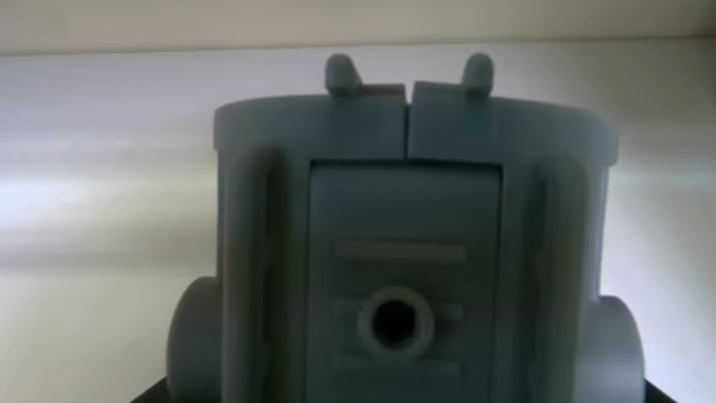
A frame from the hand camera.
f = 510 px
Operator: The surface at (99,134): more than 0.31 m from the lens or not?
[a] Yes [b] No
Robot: [b]
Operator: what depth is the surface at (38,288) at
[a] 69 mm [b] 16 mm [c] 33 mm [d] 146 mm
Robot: [d]
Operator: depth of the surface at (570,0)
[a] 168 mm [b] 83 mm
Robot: [a]
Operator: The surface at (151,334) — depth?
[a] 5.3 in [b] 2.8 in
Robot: [a]
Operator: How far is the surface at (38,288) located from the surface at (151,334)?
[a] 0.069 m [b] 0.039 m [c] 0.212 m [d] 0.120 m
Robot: [b]
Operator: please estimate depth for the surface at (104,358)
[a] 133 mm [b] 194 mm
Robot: [a]
